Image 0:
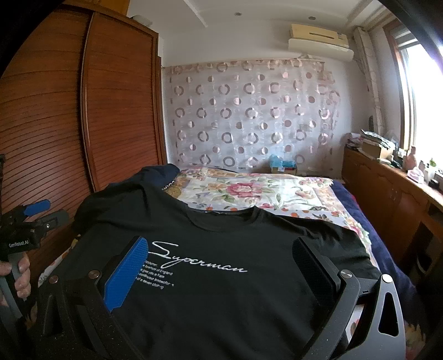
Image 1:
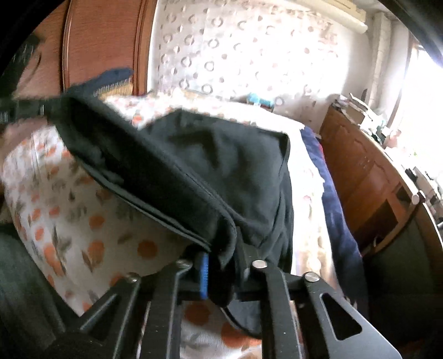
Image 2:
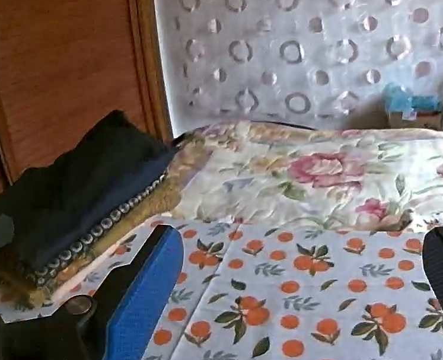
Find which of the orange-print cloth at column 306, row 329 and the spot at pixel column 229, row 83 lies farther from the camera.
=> The spot at pixel column 229, row 83.
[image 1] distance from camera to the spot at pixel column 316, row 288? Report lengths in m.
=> 0.06 m.
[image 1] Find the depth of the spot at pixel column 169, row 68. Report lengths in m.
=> 1.85 m.
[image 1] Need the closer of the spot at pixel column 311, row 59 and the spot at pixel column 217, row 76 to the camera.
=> The spot at pixel column 311, row 59.
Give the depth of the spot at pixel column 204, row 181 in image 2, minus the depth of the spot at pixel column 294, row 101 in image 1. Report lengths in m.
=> -0.56 m.
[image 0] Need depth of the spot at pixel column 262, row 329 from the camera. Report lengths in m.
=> 0.18 m.
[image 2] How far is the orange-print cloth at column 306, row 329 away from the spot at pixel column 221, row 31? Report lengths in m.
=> 1.97 m.
